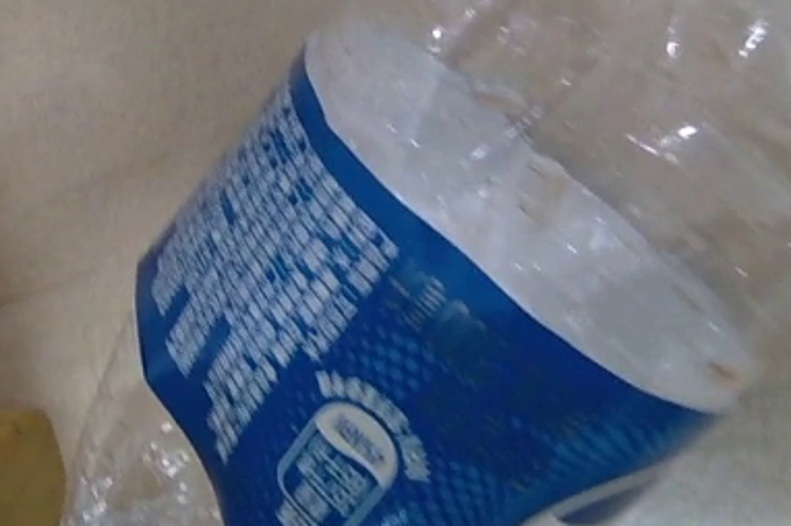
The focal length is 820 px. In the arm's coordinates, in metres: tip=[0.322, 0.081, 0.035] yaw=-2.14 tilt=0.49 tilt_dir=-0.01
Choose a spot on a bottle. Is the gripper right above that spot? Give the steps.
Bottle: at (661, 59)
Going straight down, the gripper lands at: (466, 452)
Gap right in the picture ≈ 0.020 m
Gap up in the picture ≈ 0.046 m
Picture right, in the arm's axes = (cos(yaw), sin(yaw)) = (cos(-2.14), sin(-2.14)) = (-0.539, -0.842)
Picture up, in the arm's axes = (-sin(yaw), cos(yaw)) = (0.842, -0.539)
Move = gap right × picture right + gap up × picture up = 0.020 × (-0.539, -0.842) + 0.046 × (0.842, -0.539) = (0.028, -0.042) m
Goal = tip + move = (0.322, 0.081) + (0.028, -0.042) = (0.350, 0.039) m
Length of the move = √(0.028² + (-0.042)²) = 0.050 m
Lined up (within 0.02 m)? 0.050 ≥ 0.02, so no
